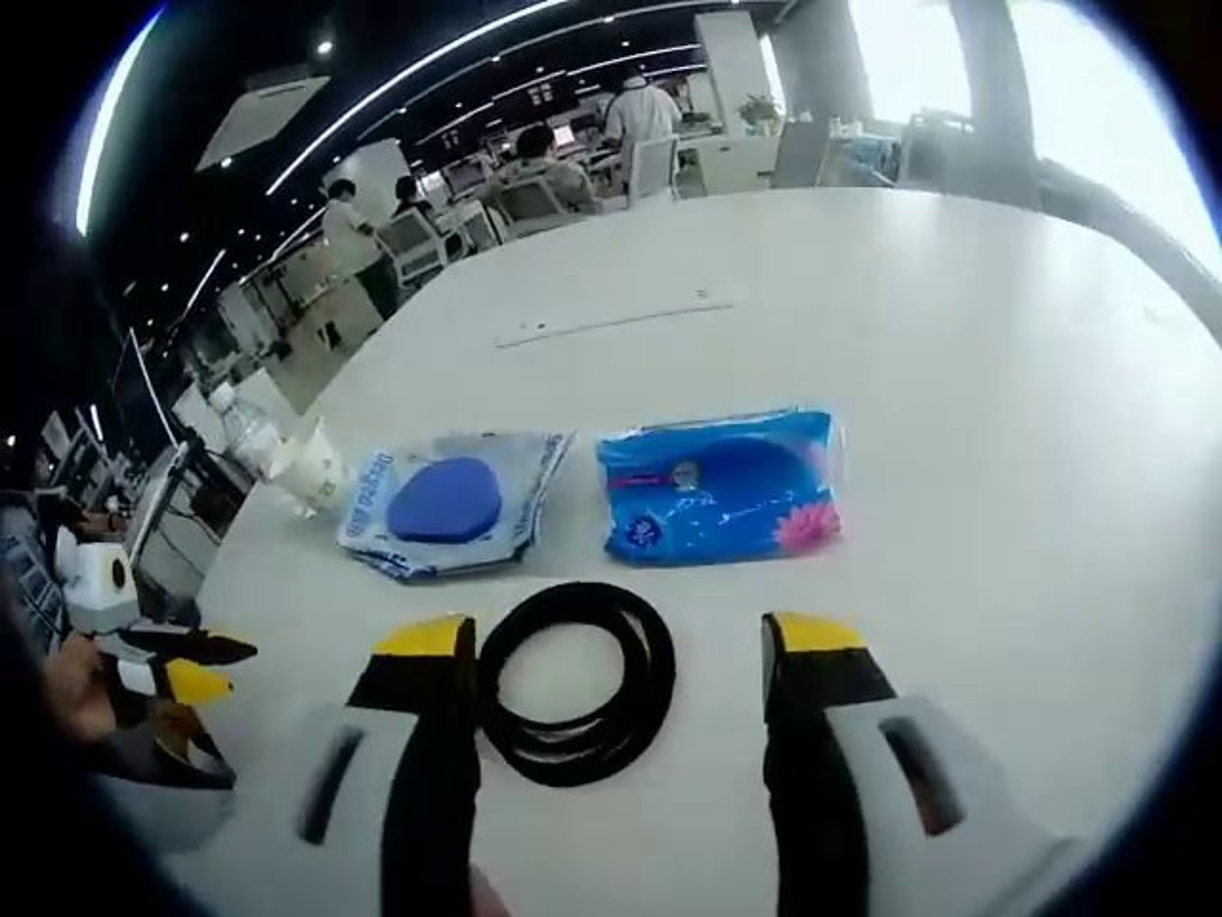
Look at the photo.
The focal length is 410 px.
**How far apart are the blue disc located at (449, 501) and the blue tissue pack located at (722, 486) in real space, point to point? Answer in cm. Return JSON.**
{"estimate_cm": 19.2}

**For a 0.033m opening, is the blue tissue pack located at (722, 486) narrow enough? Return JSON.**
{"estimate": false}

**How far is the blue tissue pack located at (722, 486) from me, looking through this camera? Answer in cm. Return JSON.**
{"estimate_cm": 21.8}

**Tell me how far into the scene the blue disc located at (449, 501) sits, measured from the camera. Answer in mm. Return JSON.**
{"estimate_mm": 277}

